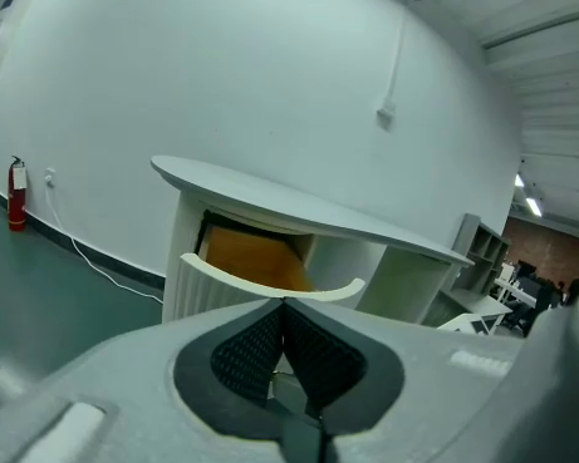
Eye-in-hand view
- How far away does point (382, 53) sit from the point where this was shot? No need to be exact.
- 70 centimeters
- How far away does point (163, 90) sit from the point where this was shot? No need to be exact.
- 62 centimeters
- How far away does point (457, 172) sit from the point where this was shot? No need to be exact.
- 101 centimeters
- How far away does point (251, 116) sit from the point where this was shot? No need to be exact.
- 73 centimeters
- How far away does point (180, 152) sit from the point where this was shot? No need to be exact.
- 73 centimeters
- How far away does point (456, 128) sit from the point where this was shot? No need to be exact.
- 91 centimeters
